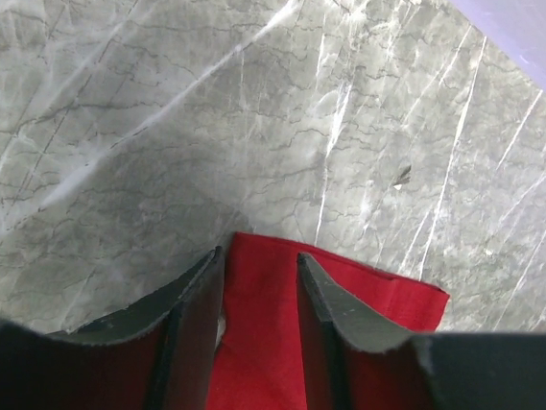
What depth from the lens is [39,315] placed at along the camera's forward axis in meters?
0.120

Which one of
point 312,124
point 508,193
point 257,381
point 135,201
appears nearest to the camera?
point 135,201

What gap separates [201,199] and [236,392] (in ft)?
0.328

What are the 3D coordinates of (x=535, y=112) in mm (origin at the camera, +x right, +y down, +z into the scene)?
(192, -67, 272)

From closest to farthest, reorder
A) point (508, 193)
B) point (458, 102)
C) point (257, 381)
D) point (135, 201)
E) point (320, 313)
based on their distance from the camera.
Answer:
point (320, 313) → point (135, 201) → point (257, 381) → point (458, 102) → point (508, 193)

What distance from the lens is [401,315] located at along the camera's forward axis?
0.781 feet

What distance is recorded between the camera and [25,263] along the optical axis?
0.114 metres

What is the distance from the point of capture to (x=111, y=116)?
11.6cm

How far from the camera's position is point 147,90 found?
0.120 metres

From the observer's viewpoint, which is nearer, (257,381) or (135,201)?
(135,201)

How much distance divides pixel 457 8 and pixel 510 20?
38 millimetres

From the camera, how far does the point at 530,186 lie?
305mm

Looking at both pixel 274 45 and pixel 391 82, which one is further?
pixel 391 82

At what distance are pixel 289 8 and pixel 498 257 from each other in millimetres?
277

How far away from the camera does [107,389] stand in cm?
5.3

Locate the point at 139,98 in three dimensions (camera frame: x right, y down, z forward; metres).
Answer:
(-0.042, -0.034, 0.119)

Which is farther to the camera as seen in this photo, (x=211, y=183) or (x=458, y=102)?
(x=458, y=102)

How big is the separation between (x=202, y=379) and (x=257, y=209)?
7.1 cm

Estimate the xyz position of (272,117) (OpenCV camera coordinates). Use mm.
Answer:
(0, -34, 149)

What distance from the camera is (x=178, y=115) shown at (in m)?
0.128

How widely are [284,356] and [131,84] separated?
0.466 feet

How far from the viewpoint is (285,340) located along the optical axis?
0.602ft

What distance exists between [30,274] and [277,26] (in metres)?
0.119
